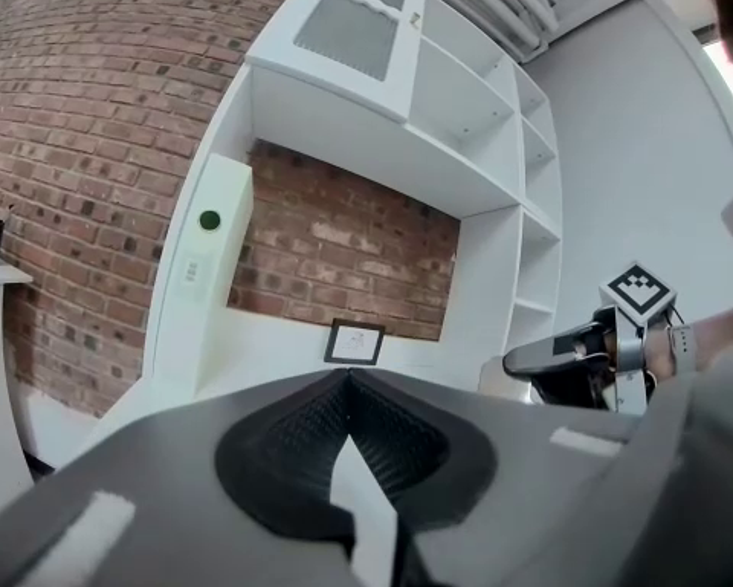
The camera is separated from the point at [509, 145] by 560 mm.
Seen from the camera, the point at [397, 61] lies further off than the point at [399, 462] by about 239 mm.
A string stretched from the point at [286, 334] to the point at [275, 398] would measure 493 mm.
